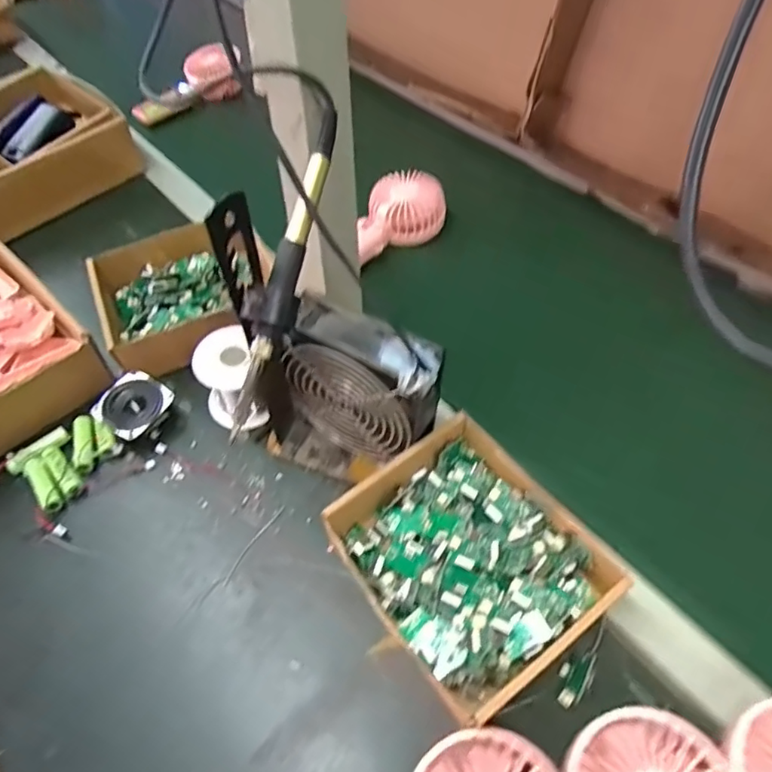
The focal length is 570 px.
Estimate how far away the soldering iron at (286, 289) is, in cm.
34.5
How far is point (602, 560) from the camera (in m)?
0.376
